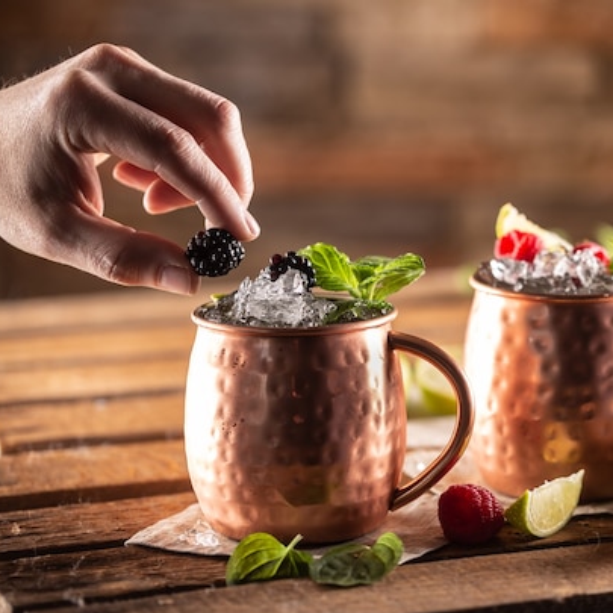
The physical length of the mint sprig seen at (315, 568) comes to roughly 0.070 metres.
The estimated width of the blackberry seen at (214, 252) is 0.025 metres.
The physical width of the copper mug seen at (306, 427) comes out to 0.120 metres.
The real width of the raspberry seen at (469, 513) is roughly 0.026 metres.
